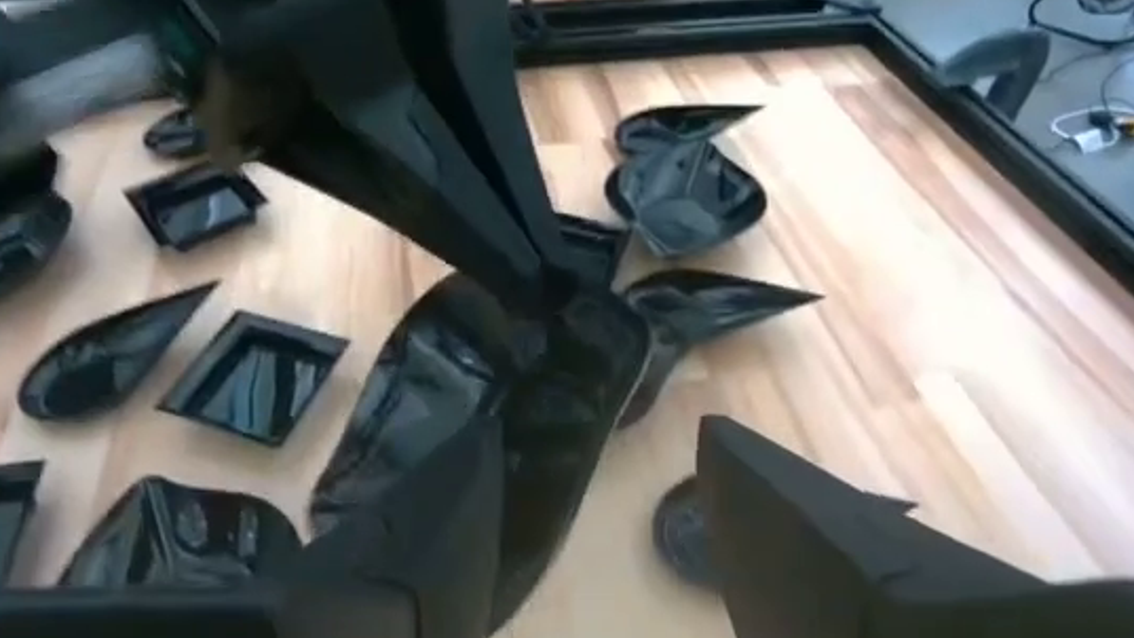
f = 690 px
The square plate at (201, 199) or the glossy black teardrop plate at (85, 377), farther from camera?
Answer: The square plate
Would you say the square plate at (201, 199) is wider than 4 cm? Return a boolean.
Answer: True
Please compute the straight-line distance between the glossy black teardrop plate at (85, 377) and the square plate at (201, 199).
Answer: 12.8 cm
